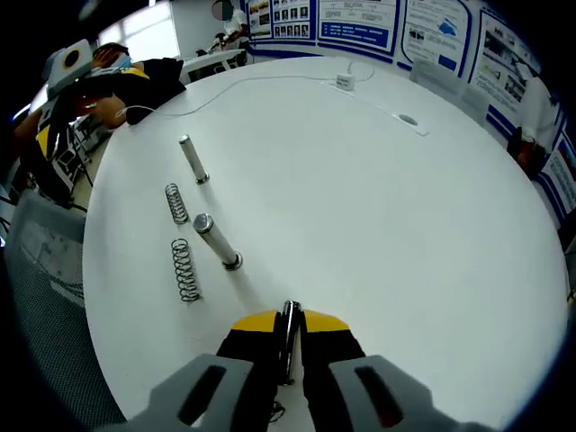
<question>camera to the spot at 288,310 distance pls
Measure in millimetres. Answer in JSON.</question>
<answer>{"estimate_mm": 114}</answer>
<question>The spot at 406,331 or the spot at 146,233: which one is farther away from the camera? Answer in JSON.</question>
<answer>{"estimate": "spot at 146,233"}</answer>
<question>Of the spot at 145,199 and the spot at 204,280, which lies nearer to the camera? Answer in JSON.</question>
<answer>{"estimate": "spot at 204,280"}</answer>
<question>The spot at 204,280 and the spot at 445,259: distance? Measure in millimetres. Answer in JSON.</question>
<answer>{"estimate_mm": 216}</answer>
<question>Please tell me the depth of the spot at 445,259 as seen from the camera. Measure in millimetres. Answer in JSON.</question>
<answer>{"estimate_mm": 134}</answer>
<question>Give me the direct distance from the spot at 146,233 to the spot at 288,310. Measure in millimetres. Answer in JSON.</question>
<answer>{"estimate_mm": 164}</answer>
